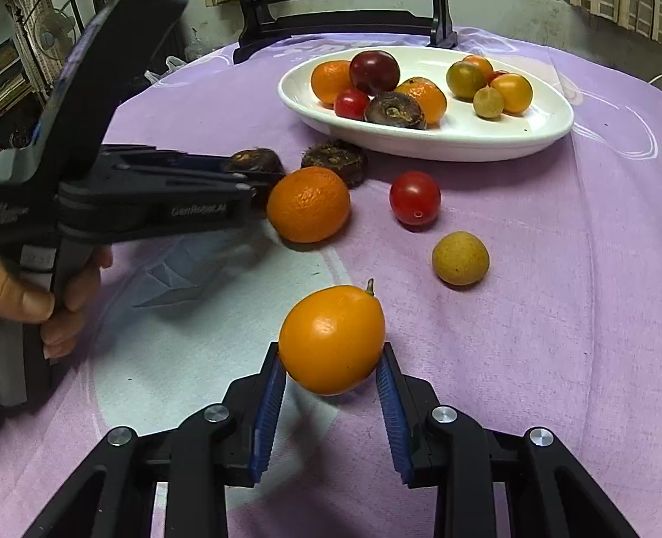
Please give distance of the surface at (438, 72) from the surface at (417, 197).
approximately 239 millimeters

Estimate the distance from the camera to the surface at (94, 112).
approximately 85 millimeters

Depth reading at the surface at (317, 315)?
approximately 104 millimeters

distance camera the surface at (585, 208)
approximately 167 millimeters

